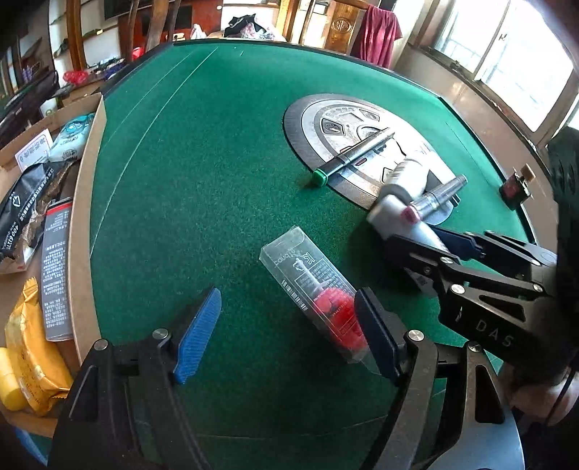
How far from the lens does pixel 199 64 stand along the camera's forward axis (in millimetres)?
284

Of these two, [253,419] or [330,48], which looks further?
[330,48]

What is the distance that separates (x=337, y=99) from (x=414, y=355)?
1.048ft

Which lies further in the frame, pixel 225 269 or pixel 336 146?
pixel 336 146

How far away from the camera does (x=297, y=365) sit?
0.112m

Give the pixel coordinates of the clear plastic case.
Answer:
(315, 289)

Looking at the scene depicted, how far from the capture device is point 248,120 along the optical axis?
0.209m

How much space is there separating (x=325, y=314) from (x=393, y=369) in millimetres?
57

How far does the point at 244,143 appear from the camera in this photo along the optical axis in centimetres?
18.9

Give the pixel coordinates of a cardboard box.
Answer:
(85,224)

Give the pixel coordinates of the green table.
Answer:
(217, 144)

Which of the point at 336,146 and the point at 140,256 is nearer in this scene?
the point at 140,256

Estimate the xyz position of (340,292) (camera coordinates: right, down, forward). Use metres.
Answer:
(0.031, 0.032, 0.122)

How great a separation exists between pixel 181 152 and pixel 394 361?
0.209 metres

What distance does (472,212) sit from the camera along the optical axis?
0.704 feet

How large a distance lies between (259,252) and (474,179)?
365mm

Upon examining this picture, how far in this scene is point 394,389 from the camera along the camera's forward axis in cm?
10.9

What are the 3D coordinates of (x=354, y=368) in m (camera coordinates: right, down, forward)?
(0.041, 0.081, 0.115)

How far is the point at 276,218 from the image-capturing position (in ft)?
0.511

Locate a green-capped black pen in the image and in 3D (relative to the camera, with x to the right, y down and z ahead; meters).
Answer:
(358,152), at (0.067, -0.079, 0.191)

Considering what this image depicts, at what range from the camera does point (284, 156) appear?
18.9 cm
